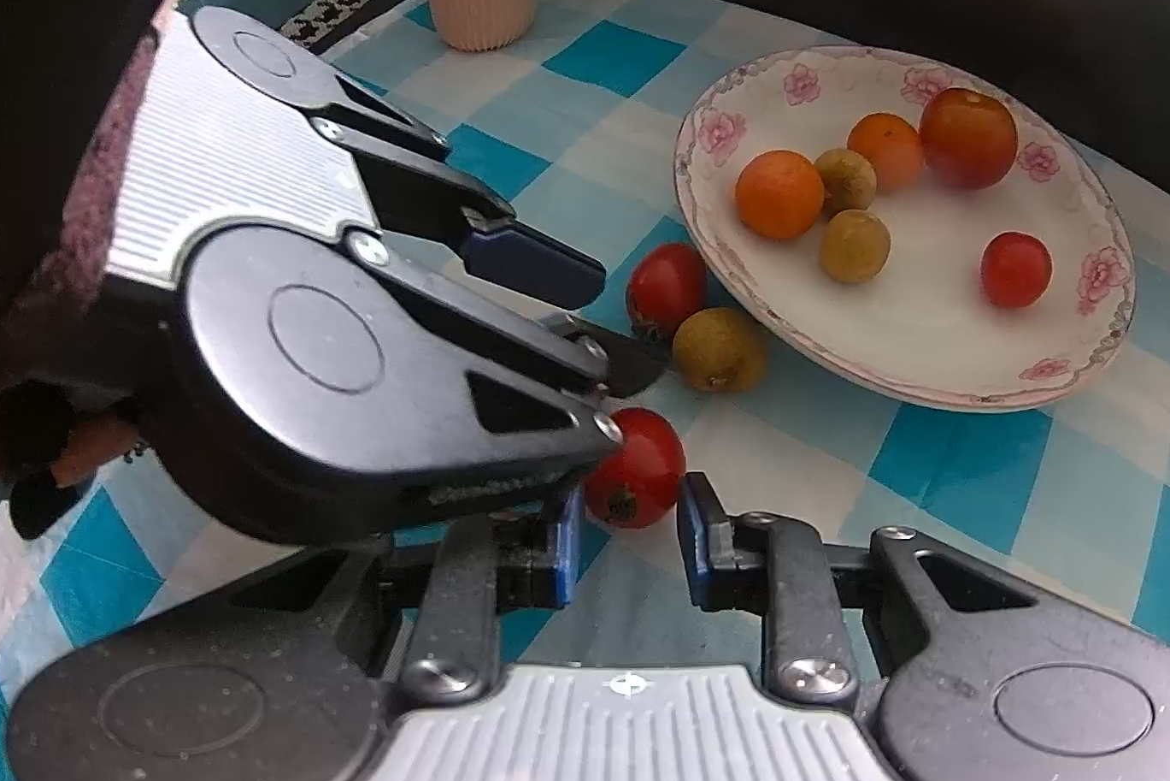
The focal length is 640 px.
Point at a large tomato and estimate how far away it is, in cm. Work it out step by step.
Position in the image: (630, 492)
Edges: (616, 525), (661, 416)
Size in pixels = sqrt((661 - 616)^2 + (525 - 416)^2) = 118 px
Real size: about 2.8 cm
Distance from the camera = focal length * real size / size in pixels = 640 * 2.8 / 118 = 15.2 cm
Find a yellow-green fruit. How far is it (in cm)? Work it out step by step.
Position in the image: (720, 352)
Edges: (673, 350), (767, 350)
Size in pixels = 767 - 673 = 94 px
Real size: about 2.8 cm
Distance from the camera = focal length * real size / size in pixels = 640 * 2.8 / 94 = 19.1 cm
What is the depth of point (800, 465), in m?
0.19
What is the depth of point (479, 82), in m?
0.30
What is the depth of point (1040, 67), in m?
0.24
